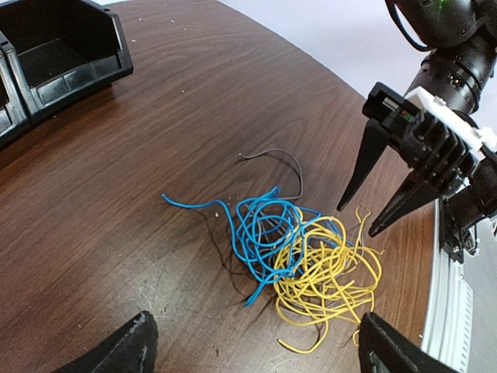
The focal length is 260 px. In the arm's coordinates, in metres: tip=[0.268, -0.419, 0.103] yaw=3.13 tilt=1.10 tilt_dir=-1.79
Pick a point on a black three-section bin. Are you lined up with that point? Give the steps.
Black three-section bin: pixel (64, 50)
Where the gripper would land if lowered vertically: (208, 341)
Error right in the image ≈ -0.243 m
Error up in the image ≈ 0.278 m
Image right, in the arm's axes = (cos(yaw), sin(yaw)) = (cos(3.13), sin(3.13)) = (-1.000, 0.012)
Image up, in the arm's axes = (-sin(yaw), cos(yaw)) = (-0.012, -1.000)
Move = error right · image right + error up · image up = -0.243 · (-1.000, 0.012) + 0.278 · (-0.012, -1.000) = (0.240, -0.281) m
New position = tip + move = (0.268, -0.419) + (0.240, -0.281) = (0.508, -0.700) m
Length of the move = √(0.240² + (-0.281)²) = 0.370 m
Lined up (within 0.02 m)? 0.370 ≥ 0.02, so no
